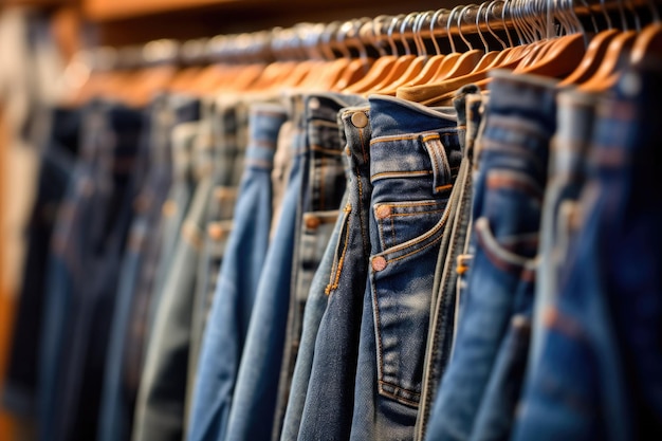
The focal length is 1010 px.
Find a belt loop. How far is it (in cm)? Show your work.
Location: (438, 162)
Edge pixels: (430, 133), (445, 190)
Apparent size = √((445 - 430)² + (190 - 133)²) = 59 px
Real size ≈ 5.2 cm
Distance = focal length × real size / apparent size = 1010 × 5.2 / 59 = 89.0 cm
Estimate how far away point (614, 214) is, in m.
0.708
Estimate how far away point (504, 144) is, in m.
0.764
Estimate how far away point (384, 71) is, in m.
1.046
